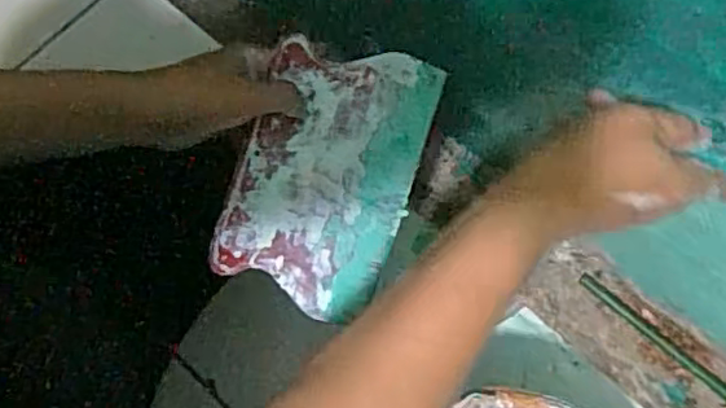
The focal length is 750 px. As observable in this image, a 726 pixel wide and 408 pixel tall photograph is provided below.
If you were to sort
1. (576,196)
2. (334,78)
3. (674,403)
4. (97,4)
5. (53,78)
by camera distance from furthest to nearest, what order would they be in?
(97,4)
(674,403)
(334,78)
(53,78)
(576,196)

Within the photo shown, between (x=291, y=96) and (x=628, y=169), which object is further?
(x=291, y=96)

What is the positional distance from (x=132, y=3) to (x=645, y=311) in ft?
2.416

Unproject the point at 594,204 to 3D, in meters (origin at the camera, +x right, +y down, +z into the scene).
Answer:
(0.116, 0.000, 0.383)

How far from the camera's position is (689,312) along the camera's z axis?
30.41 inches

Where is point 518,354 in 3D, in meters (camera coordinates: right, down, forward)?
(0.163, 0.158, 0.809)

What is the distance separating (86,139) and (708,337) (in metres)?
0.631

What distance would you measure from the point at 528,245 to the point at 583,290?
0.473m

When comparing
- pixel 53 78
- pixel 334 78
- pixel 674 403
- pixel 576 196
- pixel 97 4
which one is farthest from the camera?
pixel 97 4

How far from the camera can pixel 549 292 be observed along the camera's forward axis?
826mm

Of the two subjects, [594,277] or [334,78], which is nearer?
[334,78]

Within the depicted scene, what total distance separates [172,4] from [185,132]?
54.1cm

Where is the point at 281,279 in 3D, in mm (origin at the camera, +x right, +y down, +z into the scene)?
(-62, 56, 563)

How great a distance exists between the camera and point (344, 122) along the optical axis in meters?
0.563

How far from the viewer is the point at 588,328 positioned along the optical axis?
2.664 ft

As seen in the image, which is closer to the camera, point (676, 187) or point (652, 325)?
point (676, 187)

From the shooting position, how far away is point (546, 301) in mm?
824

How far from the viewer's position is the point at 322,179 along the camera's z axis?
0.565 meters

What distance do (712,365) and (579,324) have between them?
133 mm

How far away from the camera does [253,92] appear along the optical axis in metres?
0.507

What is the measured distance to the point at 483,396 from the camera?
0.627 meters

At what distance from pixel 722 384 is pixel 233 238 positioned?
543 millimetres

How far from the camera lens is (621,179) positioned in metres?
0.386
